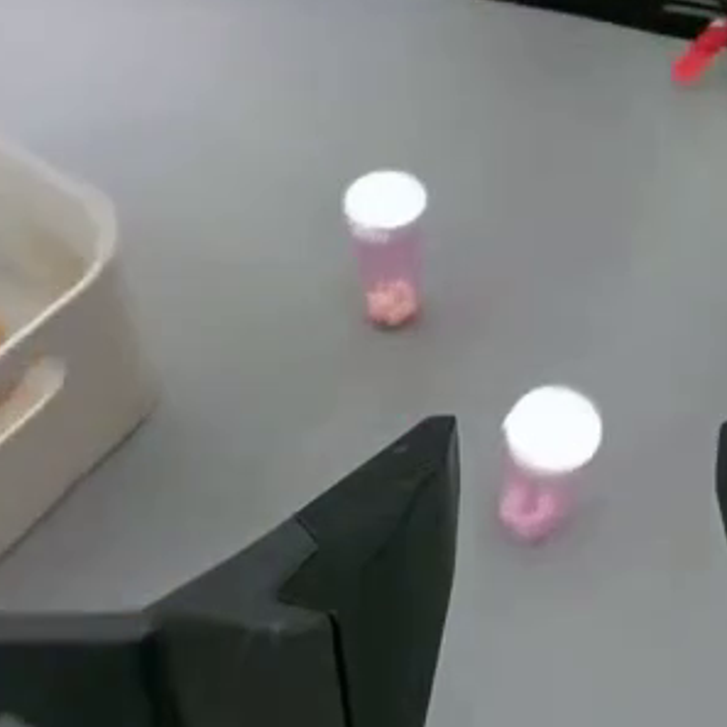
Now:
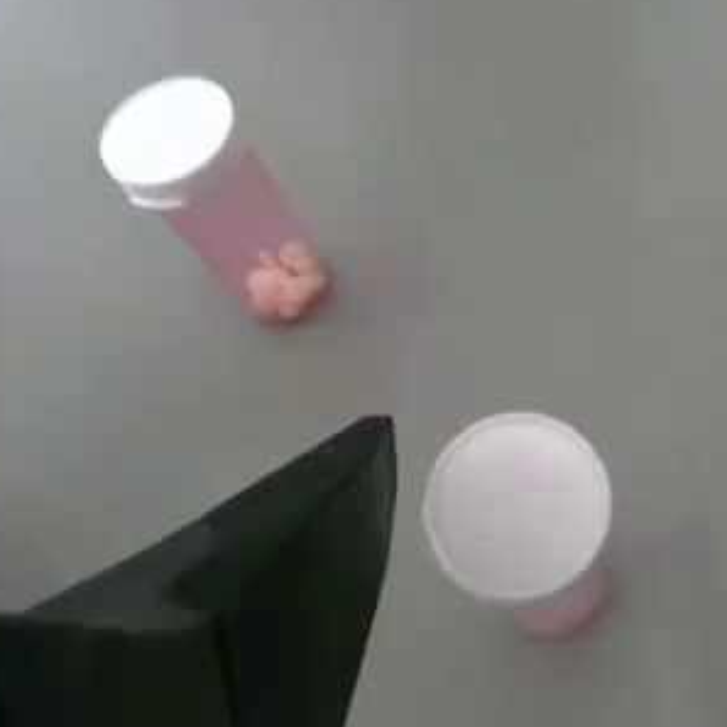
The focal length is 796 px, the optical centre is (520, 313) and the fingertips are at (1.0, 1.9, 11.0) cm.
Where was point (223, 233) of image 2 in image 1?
[378, 265]
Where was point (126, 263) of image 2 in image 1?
[295, 267]
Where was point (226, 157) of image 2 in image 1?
[411, 224]
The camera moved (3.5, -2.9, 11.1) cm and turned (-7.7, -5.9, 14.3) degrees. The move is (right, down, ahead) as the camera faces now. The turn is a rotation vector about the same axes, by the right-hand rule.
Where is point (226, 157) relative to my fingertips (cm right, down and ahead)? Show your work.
In image 1: (411, 224)
Lens distortion: small
With the camera's turn undone = (411, 224) rotated by (7.7, 5.9, -14.3) degrees = (459, 136)
Disparity in x = 459 − 226 = 233 px
Pixels from centre = 459 − 520 = -61 px
Depth = (focal length × move right − pixels from centre × move ahead) ÷ disparity = (796 × 3.5 − (-61) × 11.1) ÷ 233 = (2786 − (-677.1)) ÷ 233 = 3463.1 ÷ 233 = 14.9 cm
Right of the camera = (x − centre x) × depth ÷ focal length = (226 − 520) × 14.9 ÷ 796 = -5.5 cm
Down from the camera = (y − centre y) × depth ÷ focal length = (157 − 313) × 14.9 ÷ 796 = -2.9 cm
Offset = (right, down, depth) − fingertips = (-5.5, -2.9, 14.9) − (1.0, 1.9, 11.0) = (-6.5, -4.8, 3.9) cm
Would closing now pinch that exact spot? no
